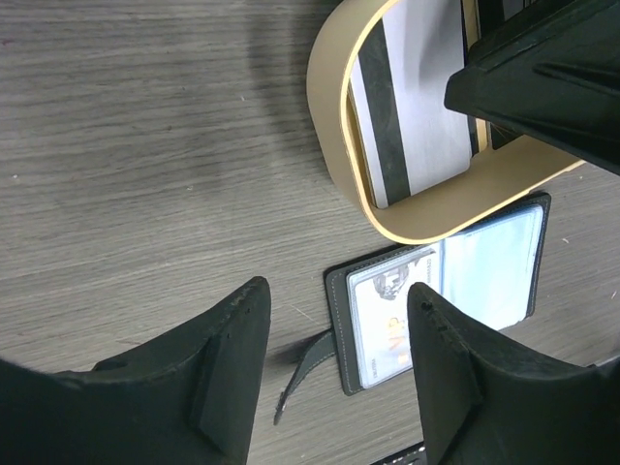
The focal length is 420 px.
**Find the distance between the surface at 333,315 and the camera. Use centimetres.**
About 23.5 cm

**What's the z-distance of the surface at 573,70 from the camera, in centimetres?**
About 12.9 cm

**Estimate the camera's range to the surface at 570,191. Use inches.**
About 10.6 in

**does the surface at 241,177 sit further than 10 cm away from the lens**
Yes

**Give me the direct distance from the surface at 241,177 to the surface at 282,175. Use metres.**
About 0.018 m

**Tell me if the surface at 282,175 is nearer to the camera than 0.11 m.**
No

